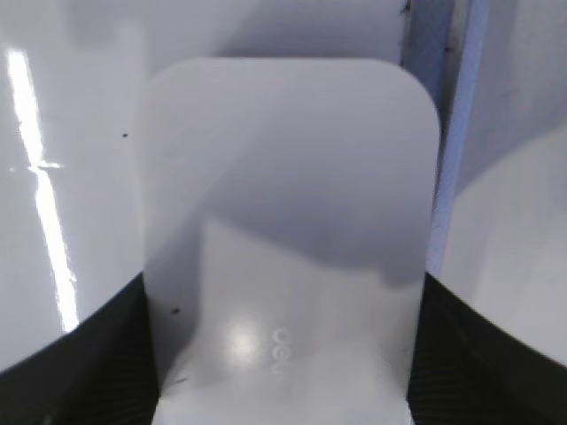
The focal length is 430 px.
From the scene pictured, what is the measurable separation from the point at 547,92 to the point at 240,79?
0.08 m

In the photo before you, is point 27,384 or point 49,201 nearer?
point 27,384

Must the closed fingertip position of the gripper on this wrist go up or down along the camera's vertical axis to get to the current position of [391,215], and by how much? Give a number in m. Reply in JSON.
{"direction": "up", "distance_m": 0.021}

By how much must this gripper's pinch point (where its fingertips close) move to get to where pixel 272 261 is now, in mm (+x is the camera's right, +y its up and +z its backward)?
(-2, 11, 25)

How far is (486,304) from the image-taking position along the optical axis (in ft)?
0.47

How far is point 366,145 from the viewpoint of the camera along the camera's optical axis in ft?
0.29

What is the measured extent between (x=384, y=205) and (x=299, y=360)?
0.04 meters

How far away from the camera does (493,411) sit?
6.5cm

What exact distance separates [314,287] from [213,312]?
0.02 m

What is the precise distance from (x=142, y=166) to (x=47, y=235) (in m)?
0.07

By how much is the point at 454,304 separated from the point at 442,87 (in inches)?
2.17

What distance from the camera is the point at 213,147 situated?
0.09 meters

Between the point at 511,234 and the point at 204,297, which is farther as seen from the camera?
the point at 511,234

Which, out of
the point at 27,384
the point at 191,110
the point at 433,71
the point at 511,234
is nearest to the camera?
the point at 27,384

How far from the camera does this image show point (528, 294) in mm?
141

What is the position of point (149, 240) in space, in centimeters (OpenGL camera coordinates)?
(-3.0, -1.0, -9.4)

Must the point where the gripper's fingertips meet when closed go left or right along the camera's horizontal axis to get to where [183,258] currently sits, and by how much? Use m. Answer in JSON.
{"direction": "left", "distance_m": 0.021}

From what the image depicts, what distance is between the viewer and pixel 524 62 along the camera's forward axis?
0.11m

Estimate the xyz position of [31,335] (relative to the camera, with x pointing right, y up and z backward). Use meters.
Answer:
(-0.091, -0.050, -0.157)

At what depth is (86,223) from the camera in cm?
13.5

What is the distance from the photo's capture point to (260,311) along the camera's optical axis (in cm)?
9.8

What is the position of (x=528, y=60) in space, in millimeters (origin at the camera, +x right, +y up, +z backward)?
(62, 35, -112)

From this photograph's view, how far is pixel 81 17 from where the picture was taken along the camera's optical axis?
0.360 ft

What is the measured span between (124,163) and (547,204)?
0.404 ft

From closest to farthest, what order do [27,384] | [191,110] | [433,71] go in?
1. [27,384]
2. [191,110]
3. [433,71]

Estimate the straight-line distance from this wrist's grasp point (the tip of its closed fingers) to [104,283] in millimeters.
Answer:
63

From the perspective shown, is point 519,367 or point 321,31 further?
point 321,31
